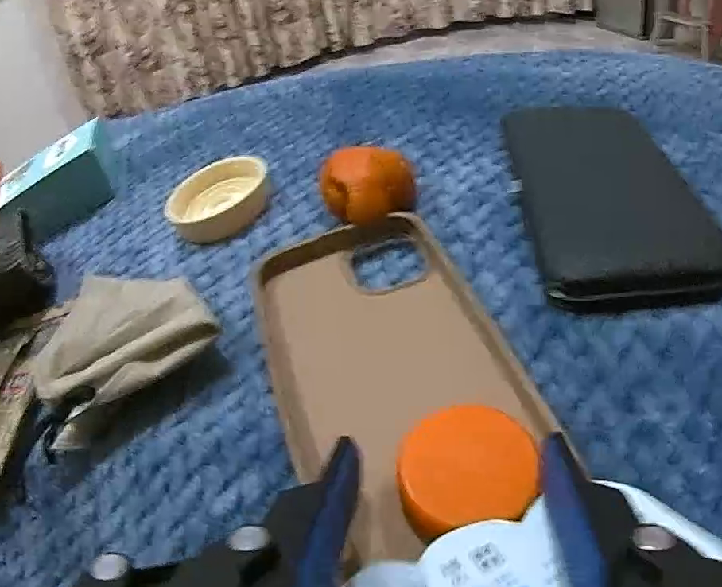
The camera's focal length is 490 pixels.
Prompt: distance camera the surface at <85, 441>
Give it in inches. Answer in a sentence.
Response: In this image, the depth of the surface at <85, 441> is roughly 6.5 inches.

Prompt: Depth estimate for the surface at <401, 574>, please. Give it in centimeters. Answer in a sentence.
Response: The surface at <401, 574> appears at a camera distance of 9.1 centimeters.

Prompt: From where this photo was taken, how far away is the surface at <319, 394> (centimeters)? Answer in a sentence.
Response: The surface at <319, 394> is at a depth of 16.4 centimeters.

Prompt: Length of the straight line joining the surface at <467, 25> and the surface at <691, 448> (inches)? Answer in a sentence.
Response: Taking depth into account, the surface at <467, 25> and the surface at <691, 448> are 113.7 inches apart.

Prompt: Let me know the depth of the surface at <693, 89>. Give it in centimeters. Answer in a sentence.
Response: Seen from the camera, the surface at <693, 89> lies at a depth of 26.5 centimeters.

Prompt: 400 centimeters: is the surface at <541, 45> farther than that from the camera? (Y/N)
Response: N

